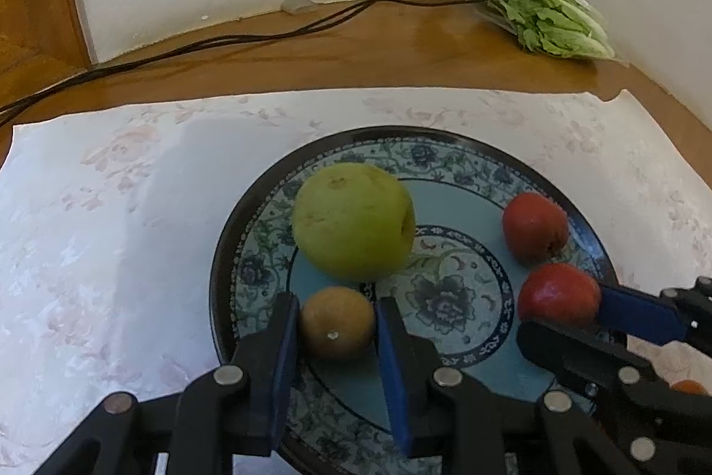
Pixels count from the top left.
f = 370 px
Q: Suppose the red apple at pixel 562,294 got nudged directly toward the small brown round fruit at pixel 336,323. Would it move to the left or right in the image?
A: left
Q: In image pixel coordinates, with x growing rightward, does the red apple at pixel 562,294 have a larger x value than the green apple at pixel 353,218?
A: yes
